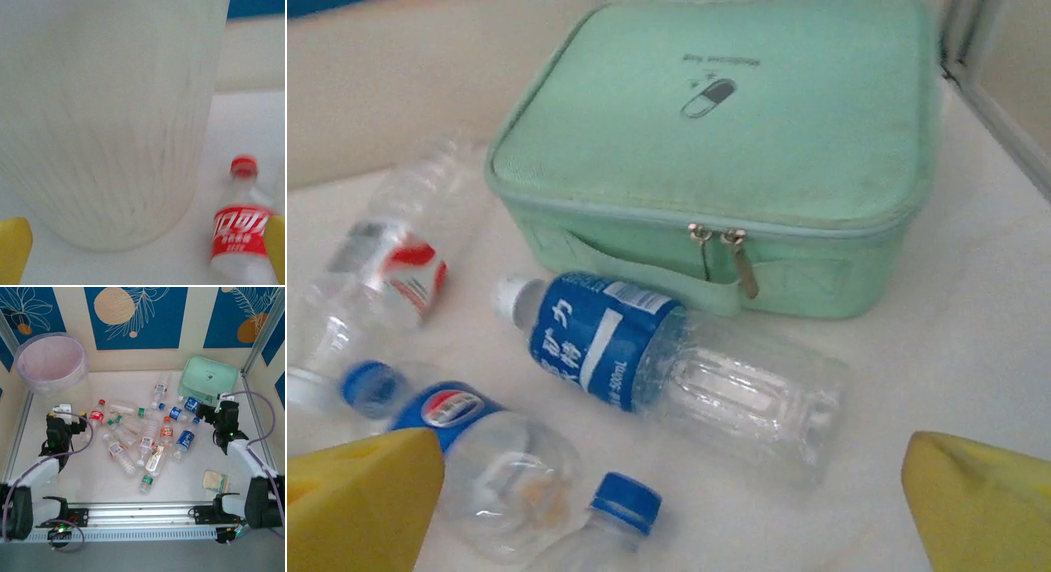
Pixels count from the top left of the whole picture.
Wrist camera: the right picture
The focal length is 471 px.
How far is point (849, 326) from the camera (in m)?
0.28
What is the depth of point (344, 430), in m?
0.30
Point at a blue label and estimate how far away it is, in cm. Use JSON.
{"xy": [605, 341], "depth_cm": 23.8}
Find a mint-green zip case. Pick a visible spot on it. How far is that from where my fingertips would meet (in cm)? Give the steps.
Where the fingertips would meet: pixel (673, 454), depth ≈ 9.4 cm
Mint-green zip case: pixel (729, 154), depth ≈ 25.7 cm
Forward = object depth - fingertip depth = 25.7 - 9.4 = 16.3 cm
Right of the fingertips ≈ 3.3 cm
Down from the fingertips ≈ -10.5 cm
Total distance = √(forward² + right² + down²) = √(16.3² + 3.3² + (-10.5)²) = 19.7 cm
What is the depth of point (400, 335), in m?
0.31
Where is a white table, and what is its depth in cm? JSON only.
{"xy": [1003, 310], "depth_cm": 27.0}
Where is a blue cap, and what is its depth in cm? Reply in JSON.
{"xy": [372, 389], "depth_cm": 28.4}
